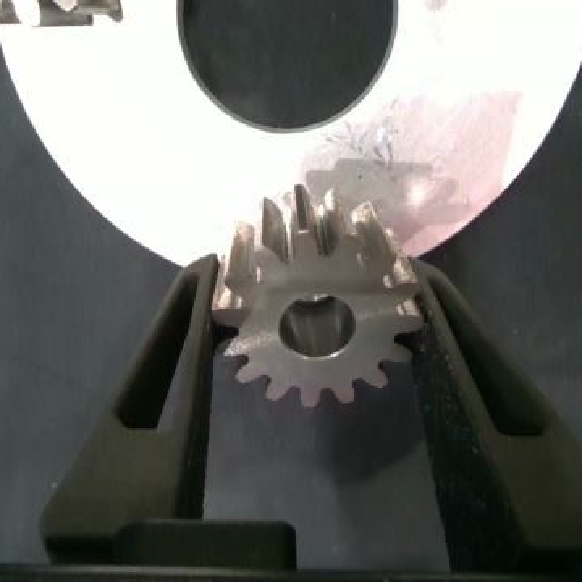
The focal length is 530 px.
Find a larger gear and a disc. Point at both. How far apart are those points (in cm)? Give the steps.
Larger gear: at (317, 285), depth ≈ 10.1 cm
Disc: at (173, 167), depth ≈ 14.3 cm
Gap in the image plane ≈ 4.8 cm
Depth gap = 14.3 − 10.1 = 4.2 cm
Straight-line distance = √(gap in the image plane² + depth gap²) = √(4.8² + 4.2²) = 6.4 cm
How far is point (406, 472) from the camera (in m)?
0.19
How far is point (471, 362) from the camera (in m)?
0.09
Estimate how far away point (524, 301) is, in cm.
16.2
